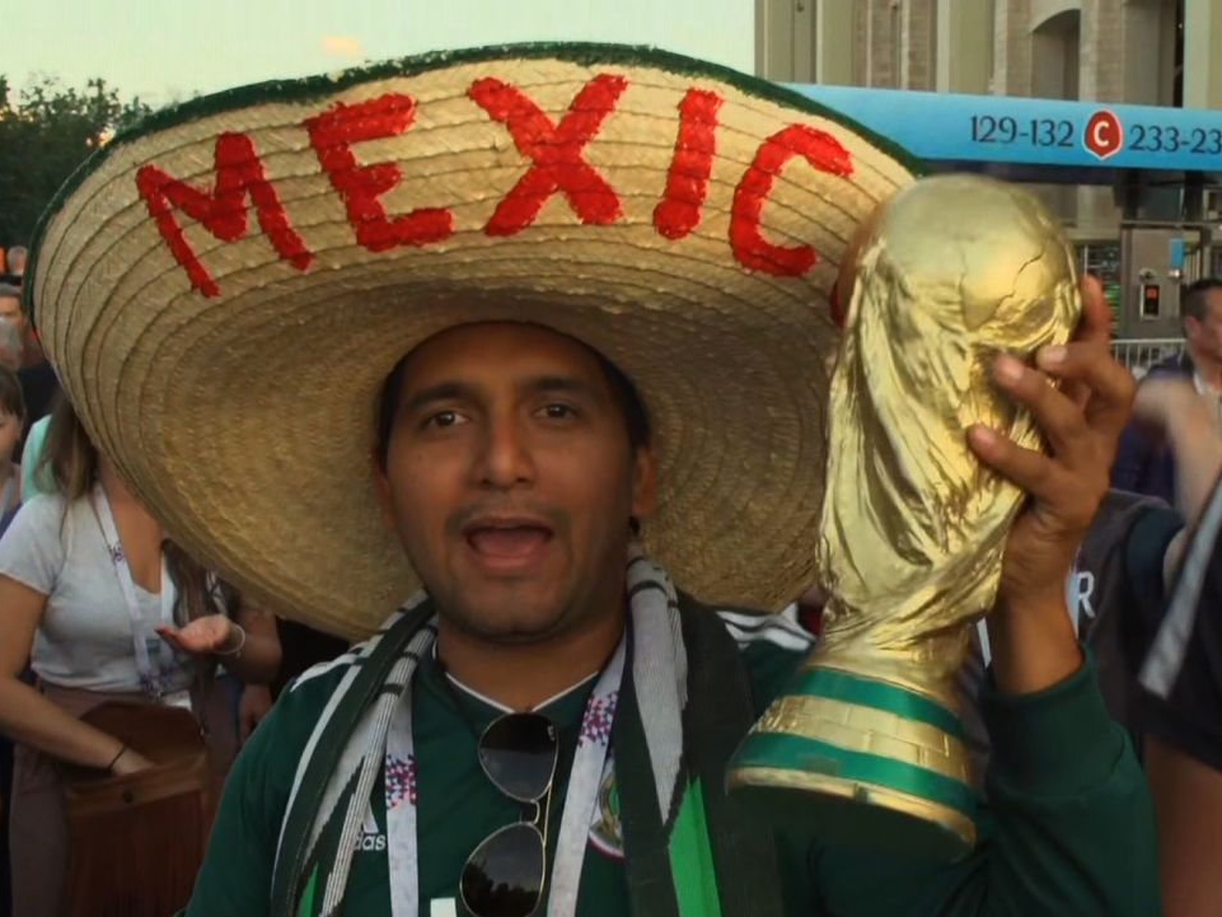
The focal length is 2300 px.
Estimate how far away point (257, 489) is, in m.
1.898
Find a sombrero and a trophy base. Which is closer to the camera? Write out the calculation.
Sombrero: pixel (424, 242), depth ≈ 150.4 cm
Trophy base: pixel (860, 766), depth ≈ 120.1 cm
Depths: 120.1 < 150.4
Answer: trophy base
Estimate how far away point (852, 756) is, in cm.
120.5
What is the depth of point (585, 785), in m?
1.625
